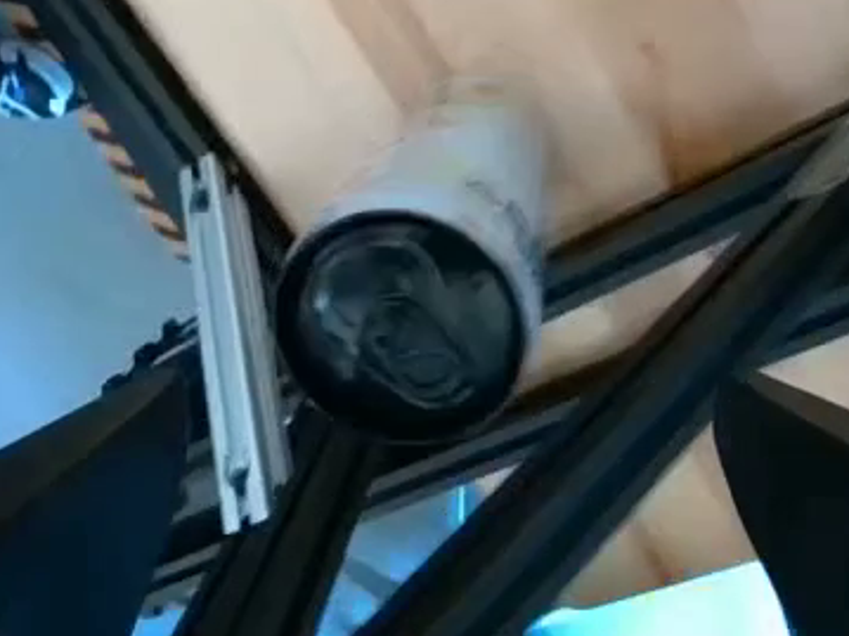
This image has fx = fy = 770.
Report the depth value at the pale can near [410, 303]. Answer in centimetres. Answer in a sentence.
The pale can near [410, 303] sits about 16.0 cm away.
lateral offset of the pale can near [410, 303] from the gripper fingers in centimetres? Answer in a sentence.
That's 0.5 cm left.
